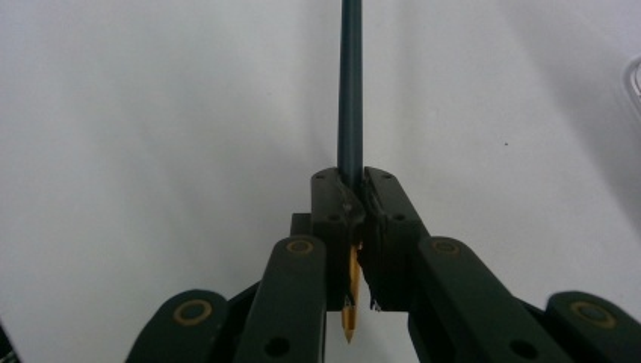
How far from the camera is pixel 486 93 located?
0.138 m

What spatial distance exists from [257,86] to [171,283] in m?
0.098

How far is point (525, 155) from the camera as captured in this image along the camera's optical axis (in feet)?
0.452

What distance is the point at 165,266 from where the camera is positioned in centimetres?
15.1

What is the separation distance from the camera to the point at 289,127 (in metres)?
0.145

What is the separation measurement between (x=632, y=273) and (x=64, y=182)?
0.833 ft

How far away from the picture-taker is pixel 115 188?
0.500 ft

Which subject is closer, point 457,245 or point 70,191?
point 457,245

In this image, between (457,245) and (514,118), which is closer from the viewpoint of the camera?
(457,245)

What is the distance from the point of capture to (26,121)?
15.5cm

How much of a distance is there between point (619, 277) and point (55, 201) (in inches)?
9.94

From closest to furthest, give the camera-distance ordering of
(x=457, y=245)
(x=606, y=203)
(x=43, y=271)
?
(x=457, y=245)
(x=606, y=203)
(x=43, y=271)

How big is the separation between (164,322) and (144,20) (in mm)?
146

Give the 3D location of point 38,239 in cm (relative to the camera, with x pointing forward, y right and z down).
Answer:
(15.6, -13.4, 2.8)

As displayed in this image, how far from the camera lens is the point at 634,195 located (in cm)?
13.5

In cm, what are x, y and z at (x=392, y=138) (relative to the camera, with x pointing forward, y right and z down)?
(14.2, 3.1, -1.8)

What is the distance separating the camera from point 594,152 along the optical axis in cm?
13.5
